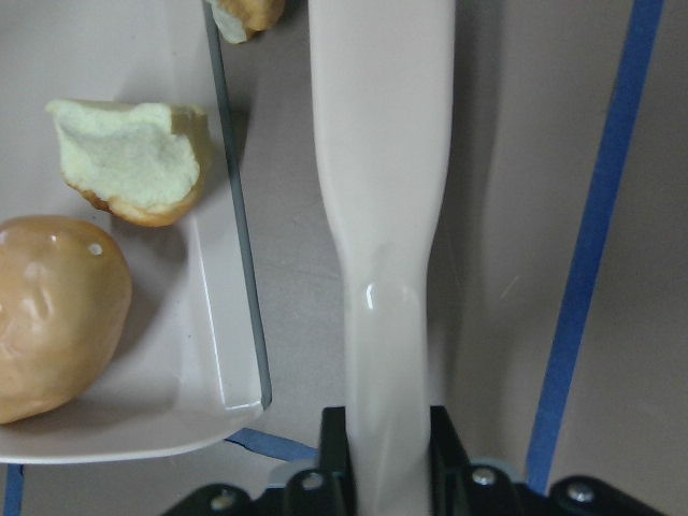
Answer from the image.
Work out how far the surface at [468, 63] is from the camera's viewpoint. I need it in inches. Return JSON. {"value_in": 8}
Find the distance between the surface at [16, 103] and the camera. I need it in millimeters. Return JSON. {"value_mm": 236}
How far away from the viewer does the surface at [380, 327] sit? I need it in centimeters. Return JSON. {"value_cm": 13}
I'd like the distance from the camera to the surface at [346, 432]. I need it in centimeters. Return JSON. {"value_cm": 14}
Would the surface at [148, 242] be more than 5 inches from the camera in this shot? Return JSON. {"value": true}
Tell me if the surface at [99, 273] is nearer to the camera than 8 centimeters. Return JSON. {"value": false}
